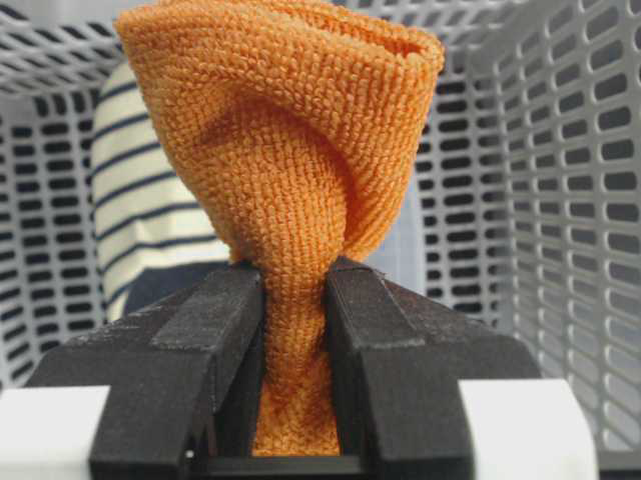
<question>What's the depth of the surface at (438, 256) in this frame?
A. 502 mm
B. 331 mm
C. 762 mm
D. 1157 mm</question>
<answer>A</answer>
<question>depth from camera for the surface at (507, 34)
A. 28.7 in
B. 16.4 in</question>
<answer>B</answer>
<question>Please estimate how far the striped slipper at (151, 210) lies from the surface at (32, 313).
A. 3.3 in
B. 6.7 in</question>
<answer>B</answer>
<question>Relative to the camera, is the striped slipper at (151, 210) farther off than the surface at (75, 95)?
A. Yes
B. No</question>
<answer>B</answer>
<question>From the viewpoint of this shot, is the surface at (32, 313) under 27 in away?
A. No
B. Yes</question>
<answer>B</answer>
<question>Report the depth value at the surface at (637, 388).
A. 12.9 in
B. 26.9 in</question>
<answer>A</answer>
